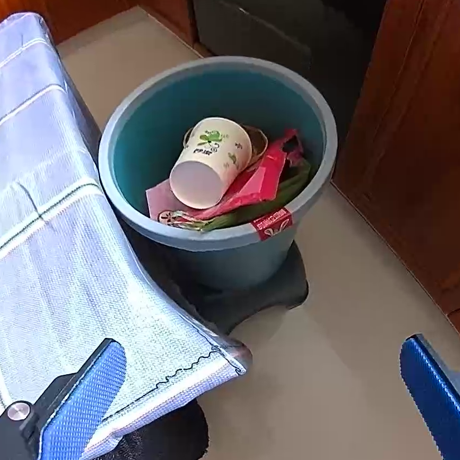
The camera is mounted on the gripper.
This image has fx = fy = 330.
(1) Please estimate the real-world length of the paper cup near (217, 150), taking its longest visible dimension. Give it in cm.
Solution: 9.8 cm, roughly.
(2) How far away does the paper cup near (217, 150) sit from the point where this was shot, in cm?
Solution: 30.6 cm.
